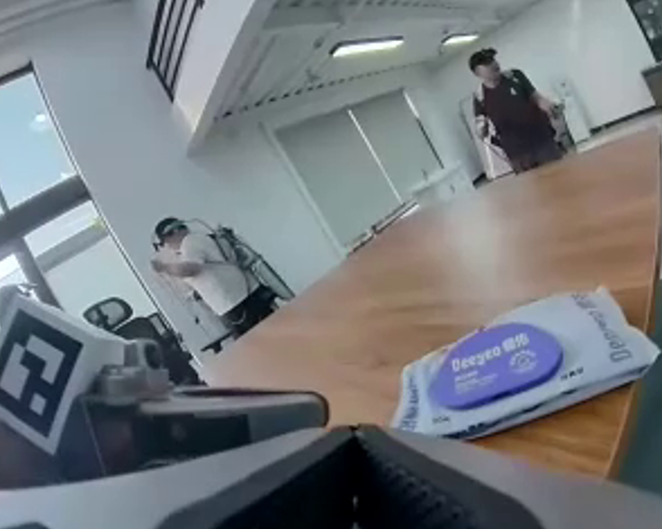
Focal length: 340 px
Which has the larger depth value, the surface at (82,165) or the surface at (264,120)?
The surface at (264,120).
Which has the larger depth value, the surface at (323,172) or the surface at (163,37)?
The surface at (323,172).
Which has the larger depth value, the surface at (374,255) or the surface at (606,3)?
The surface at (606,3).
Find the distance between the surface at (66,156) and the camera.
347 cm.
Distance from the surface at (163,37) to the surface at (82,165)?
171 cm.
How far apart, point to point, are the surface at (323,172) and the surface at (374,255)?
409 cm.
I want to know how far the surface at (606,3) is from the surface at (264,120).
530 cm.
